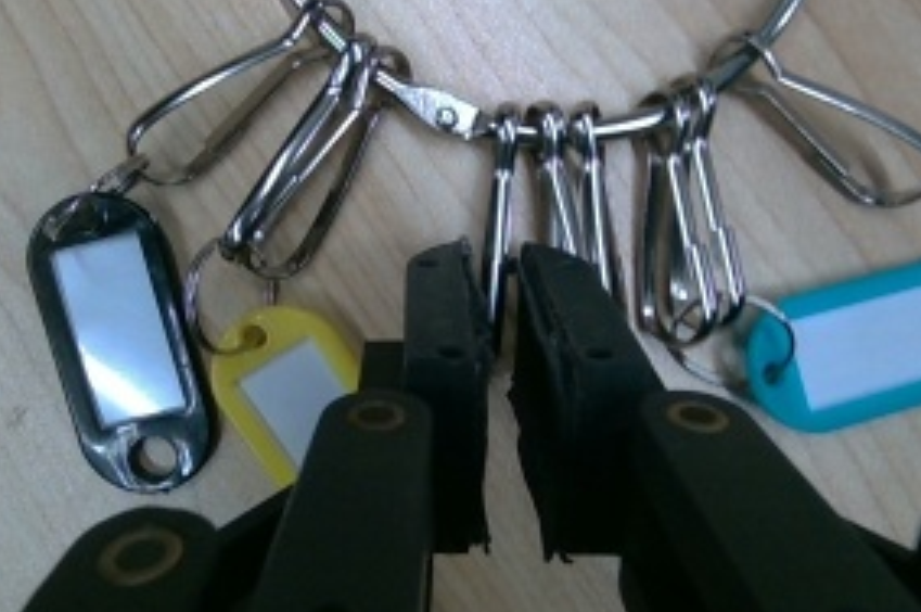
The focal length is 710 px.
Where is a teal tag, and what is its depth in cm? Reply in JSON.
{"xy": [906, 336], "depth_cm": 11.1}
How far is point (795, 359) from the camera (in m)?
0.109
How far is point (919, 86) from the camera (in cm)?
11.3
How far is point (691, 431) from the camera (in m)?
0.066
